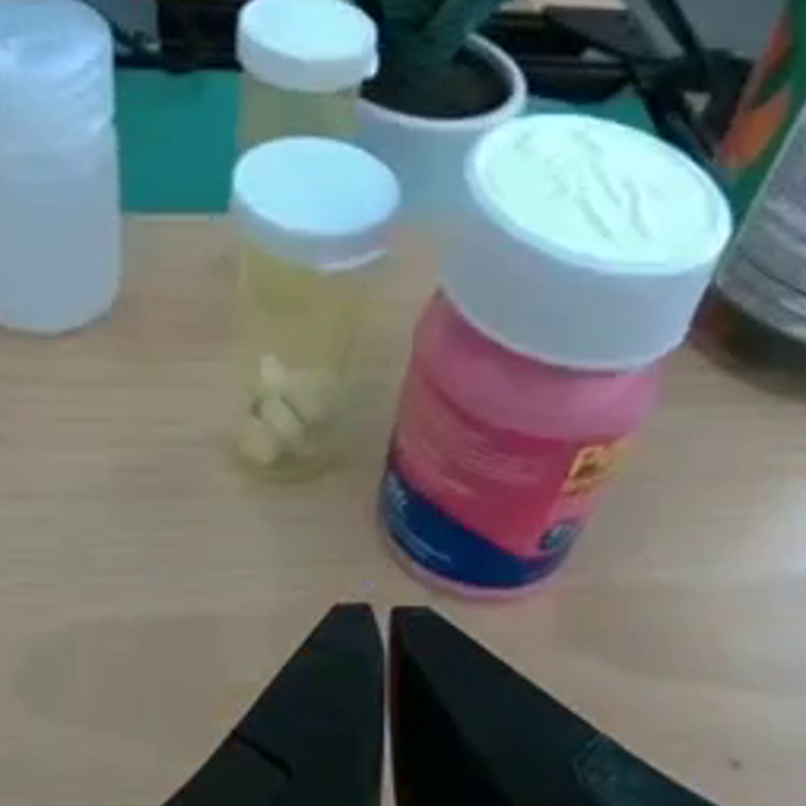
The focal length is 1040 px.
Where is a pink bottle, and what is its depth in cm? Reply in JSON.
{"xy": [588, 226], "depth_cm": 13.6}
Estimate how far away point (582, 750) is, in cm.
7.4
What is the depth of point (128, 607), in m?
0.178
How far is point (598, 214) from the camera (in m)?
0.137
